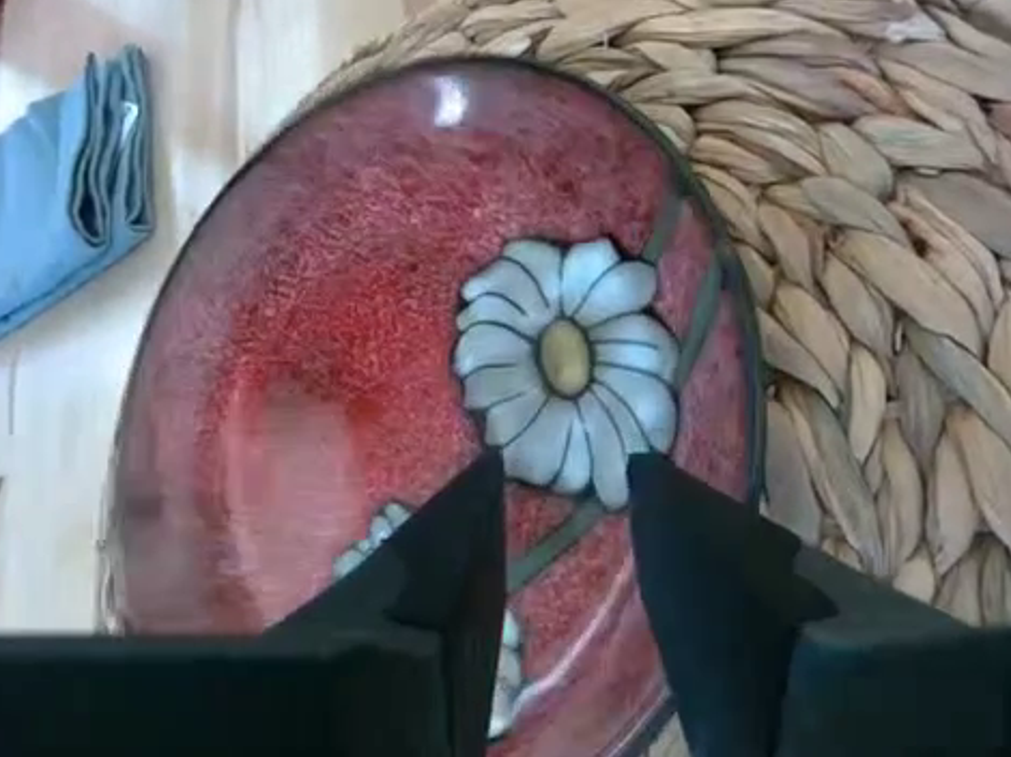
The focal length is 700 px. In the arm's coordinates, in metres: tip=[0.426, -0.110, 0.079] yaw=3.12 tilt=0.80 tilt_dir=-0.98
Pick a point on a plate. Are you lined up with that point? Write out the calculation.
Plate: pixel (452, 291)
Spot straight below the gripper: (700, 523)
Gap right in the image ≈ -0.057 m
Gap up in the image ≈ 0.063 m
Image right, in the arm's axes = (cos(yaw), sin(yaw)) = (cos(3.12), sin(3.12)) = (-1.000, 0.022)
Image up, in the arm's axes = (-sin(yaw), cos(yaw)) = (-0.022, -1.000)
Move = gap right × image right + gap up × image up = -0.057 × (-1.000, 0.022) + 0.063 × (-0.022, -1.000) = (0.056, -0.064) m
Target = tip + move = (0.426, -0.110) + (0.056, -0.064) = (0.482, -0.174) m
Length of the move = √(0.056² + (-0.064)²) = 0.085 m
Lined up (within 0.02 m)? 0.085 ≥ 0.02, so no
